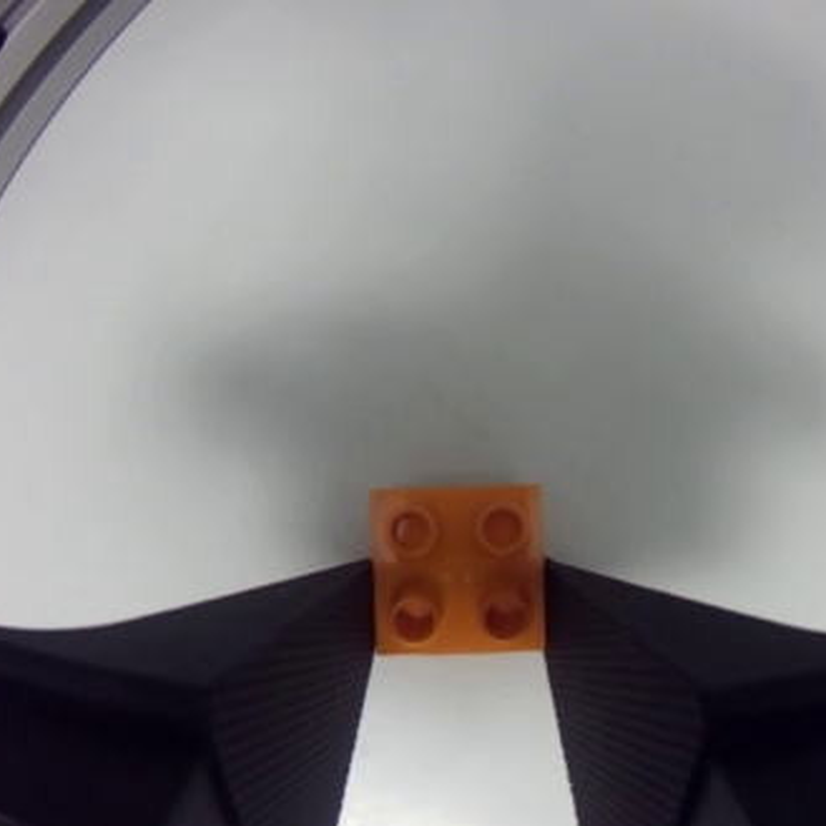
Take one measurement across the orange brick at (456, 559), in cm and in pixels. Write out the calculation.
Physical size ≈ 3.0 cm
Opposite edges: (455, 488), (458, 651)
Apparent size = √((458 − 455)² + (651 − 488)²) = 163 px
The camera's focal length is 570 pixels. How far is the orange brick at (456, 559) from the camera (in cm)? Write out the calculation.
Distance = focal length × physical size ÷ apparent size = 570 × 3.0 ÷ 163 = 10.5 cm
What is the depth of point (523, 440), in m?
0.125
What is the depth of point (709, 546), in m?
0.121
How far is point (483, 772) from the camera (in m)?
0.113
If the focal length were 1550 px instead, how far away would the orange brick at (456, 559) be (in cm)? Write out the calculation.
Distance = focal length × physical size ÷ apparent size = 1550 × 3.0 ÷ 163 = 28.5 cm
